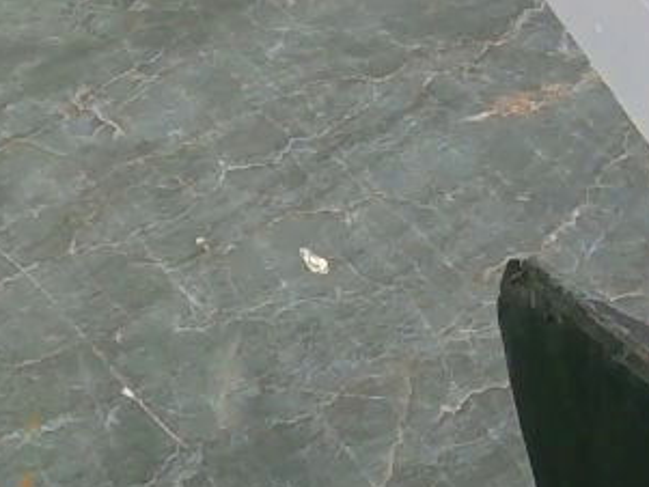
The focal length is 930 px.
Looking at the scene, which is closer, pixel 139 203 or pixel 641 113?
pixel 139 203

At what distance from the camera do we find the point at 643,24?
15.44 inches

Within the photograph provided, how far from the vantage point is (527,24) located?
381mm

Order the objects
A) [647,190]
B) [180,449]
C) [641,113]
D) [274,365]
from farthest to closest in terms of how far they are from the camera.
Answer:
[641,113] > [647,190] > [274,365] > [180,449]

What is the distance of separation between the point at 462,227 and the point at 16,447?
0.15 meters

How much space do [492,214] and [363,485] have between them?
0.357 ft

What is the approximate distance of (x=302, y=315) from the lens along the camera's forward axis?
0.27 meters

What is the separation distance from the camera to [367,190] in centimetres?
30.4

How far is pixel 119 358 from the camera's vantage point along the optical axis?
9.69 inches

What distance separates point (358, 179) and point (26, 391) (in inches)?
5.01

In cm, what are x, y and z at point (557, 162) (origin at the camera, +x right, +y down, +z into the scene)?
(8.2, -2.9, 33.7)

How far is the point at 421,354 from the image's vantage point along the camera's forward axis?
0.27m

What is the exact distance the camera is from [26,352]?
0.24m

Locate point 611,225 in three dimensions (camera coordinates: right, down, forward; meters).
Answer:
(0.096, -0.007, 0.326)

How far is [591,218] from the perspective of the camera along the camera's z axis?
0.33 m

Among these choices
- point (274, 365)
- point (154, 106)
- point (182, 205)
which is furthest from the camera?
point (154, 106)

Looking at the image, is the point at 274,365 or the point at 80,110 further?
the point at 80,110

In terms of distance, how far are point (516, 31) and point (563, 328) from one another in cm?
27.4

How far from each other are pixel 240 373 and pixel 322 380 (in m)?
0.02

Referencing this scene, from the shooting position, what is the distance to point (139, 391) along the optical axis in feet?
0.80

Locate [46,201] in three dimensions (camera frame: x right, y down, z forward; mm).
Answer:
(-82, -12, 268)

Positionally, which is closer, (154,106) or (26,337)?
(26,337)
